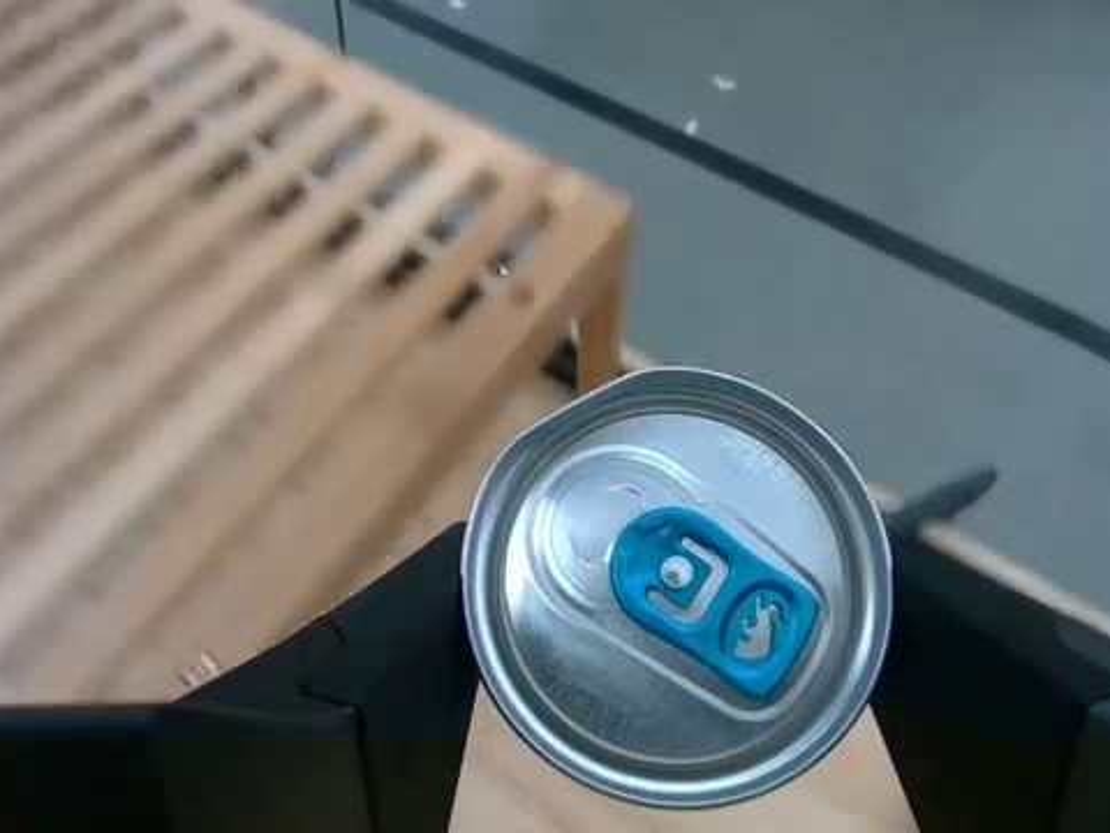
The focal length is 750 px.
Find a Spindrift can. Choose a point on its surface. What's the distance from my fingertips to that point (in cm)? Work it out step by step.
Where the fingertips would meet: pixel (673, 550), depth ~ 10.9 cm
Spindrift can: pixel (678, 554), depth ~ 8.6 cm
Forward = object depth - fingertip depth = 8.6 - 10.9 = -2.3 cm
Right of the fingertips ~ -0.2 cm
Down from the fingertips ~ -0.3 cm
Total distance = sqrt(forward**2 + right**2 + down**2) = sqrt((-2.3)**2 + (-0.2)**2 + (-0.3)**2) = 2.3 cm
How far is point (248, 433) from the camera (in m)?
0.219
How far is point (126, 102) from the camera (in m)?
0.282
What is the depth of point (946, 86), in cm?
178.6
